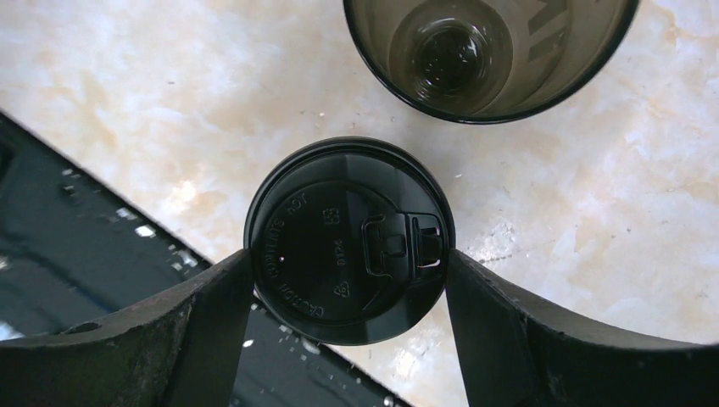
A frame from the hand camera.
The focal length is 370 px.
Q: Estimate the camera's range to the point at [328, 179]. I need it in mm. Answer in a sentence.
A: I'd say 141 mm.
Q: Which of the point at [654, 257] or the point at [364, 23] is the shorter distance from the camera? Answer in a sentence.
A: The point at [364, 23] is nearer the lens.
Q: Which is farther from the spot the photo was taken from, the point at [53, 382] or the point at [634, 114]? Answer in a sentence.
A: I'd go with the point at [634, 114].
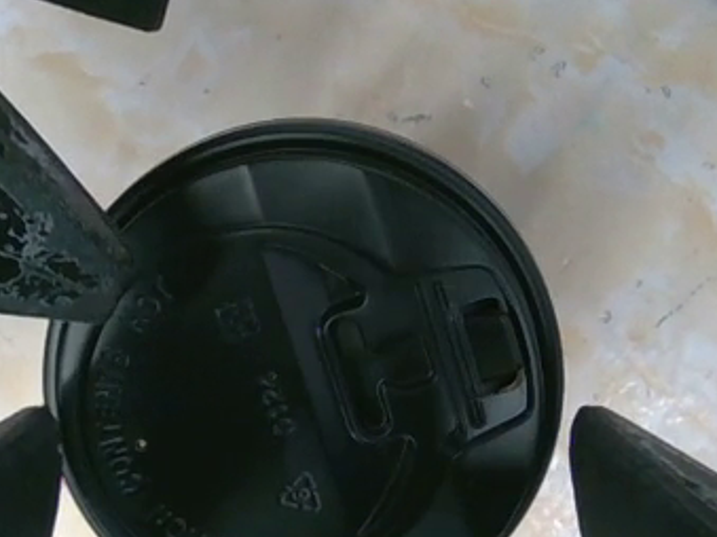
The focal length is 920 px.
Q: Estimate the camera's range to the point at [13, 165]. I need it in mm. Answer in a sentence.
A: I'd say 98 mm.
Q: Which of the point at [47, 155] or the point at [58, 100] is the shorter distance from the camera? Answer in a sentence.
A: The point at [47, 155] is nearer the lens.
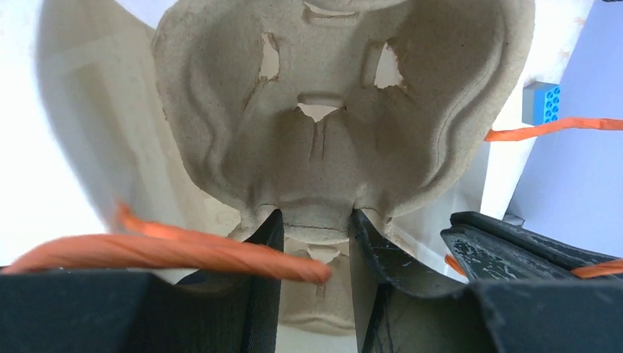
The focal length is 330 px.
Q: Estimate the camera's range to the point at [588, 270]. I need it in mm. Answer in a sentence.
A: I'd say 111 mm.
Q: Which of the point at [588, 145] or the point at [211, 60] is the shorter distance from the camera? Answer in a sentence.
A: The point at [211, 60] is nearer the lens.
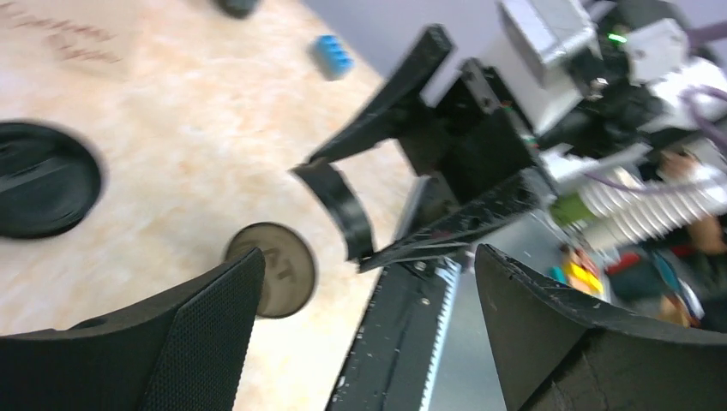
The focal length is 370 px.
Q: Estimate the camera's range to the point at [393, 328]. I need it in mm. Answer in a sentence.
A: I'd say 491 mm.
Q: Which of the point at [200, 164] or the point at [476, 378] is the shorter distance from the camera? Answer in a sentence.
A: The point at [200, 164] is nearer the lens.
